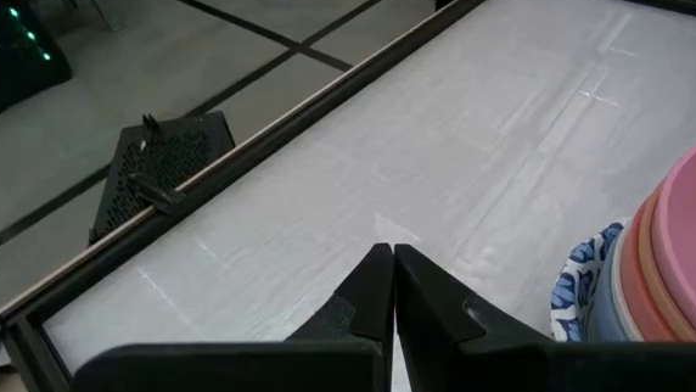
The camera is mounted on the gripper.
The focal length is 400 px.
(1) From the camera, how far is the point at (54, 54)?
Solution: Roughly 169 centimetres.
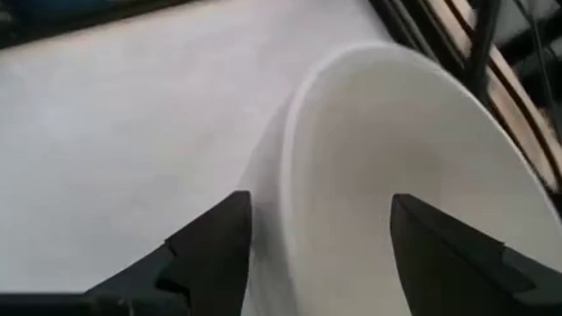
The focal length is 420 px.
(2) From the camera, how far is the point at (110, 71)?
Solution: Roughly 33 centimetres.
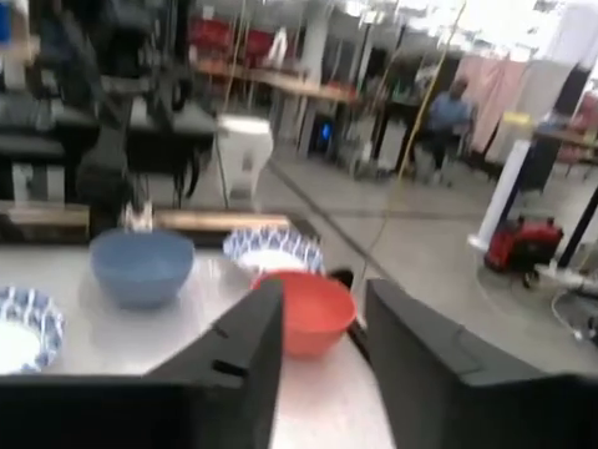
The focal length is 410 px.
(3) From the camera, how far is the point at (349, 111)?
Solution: Roughly 505 centimetres.
